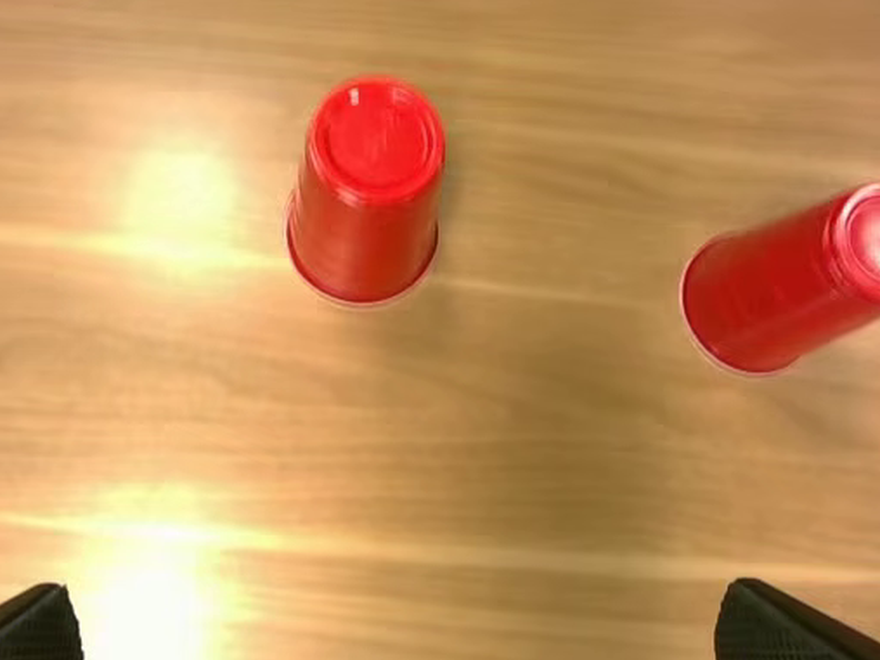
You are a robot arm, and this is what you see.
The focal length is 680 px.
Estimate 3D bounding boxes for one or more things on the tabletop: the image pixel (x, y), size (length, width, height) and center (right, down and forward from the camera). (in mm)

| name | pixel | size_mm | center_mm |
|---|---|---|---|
| red plastic cup | [362, 227] | [77, 76, 112] | [-42, -62, 364] |

